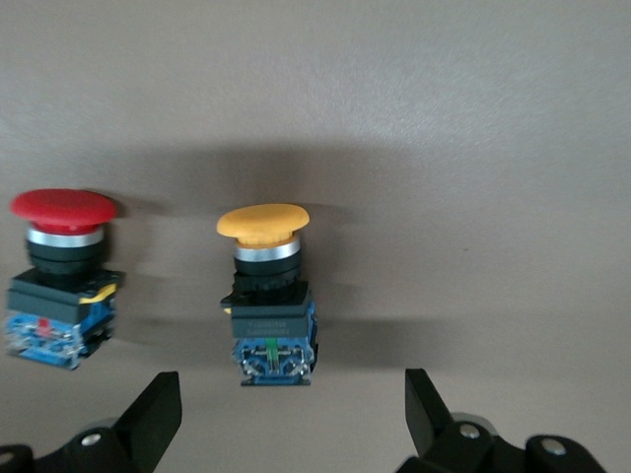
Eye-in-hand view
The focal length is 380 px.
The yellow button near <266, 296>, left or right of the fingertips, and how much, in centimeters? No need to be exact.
1 cm left
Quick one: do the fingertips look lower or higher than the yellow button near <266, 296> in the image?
lower
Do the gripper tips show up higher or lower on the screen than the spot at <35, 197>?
lower
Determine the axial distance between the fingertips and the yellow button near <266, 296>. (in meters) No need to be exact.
0.01 m
